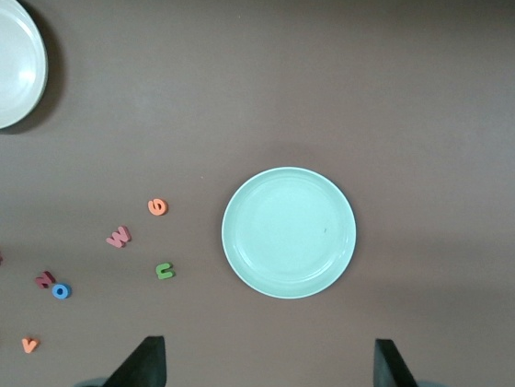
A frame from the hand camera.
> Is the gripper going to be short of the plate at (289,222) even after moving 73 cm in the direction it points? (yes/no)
No
